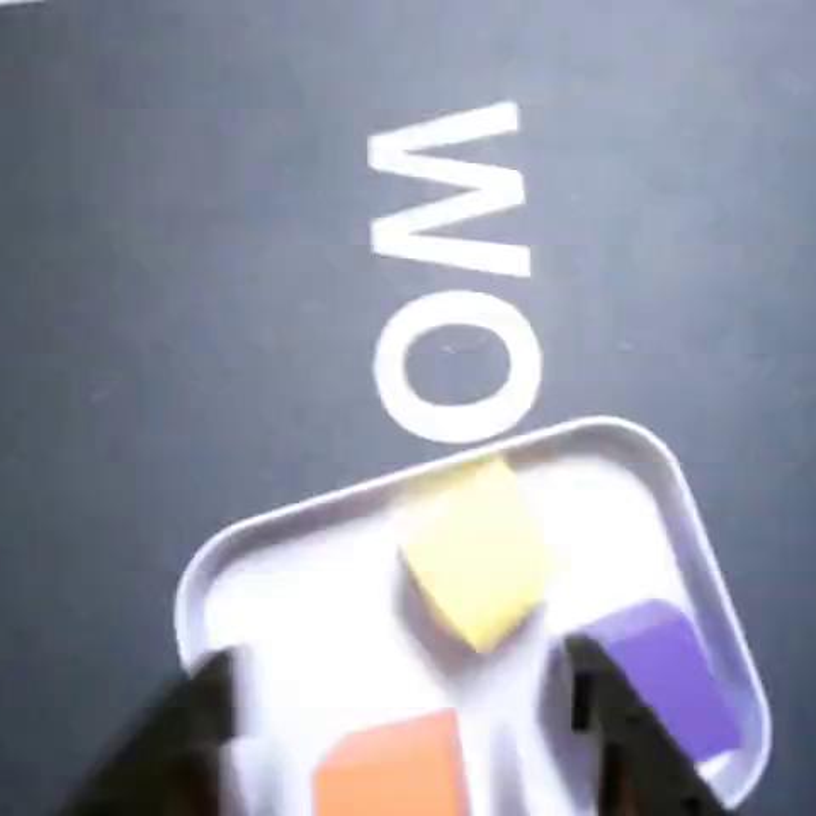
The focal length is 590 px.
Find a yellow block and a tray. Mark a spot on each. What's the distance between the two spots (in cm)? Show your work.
Yellow block: pixel (476, 553), depth ≈ 11.8 cm
Tray: pixel (691, 515), depth ≈ 13.3 cm
Difference in the image plane ≈ 4.8 cm
Depth difference = 13.3 − 11.8 = 1.5 cm
Straight-line distance = √(difference in the image plane² + depth difference²) = √(4.8² + 1.5²) = 5.0 cm
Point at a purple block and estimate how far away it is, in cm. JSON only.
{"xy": [675, 672], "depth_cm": 11.6}
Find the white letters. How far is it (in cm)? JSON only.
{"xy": [453, 250], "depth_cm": 15.2}
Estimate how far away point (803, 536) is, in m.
0.14
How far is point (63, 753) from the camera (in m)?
0.13
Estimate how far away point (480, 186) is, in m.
0.16
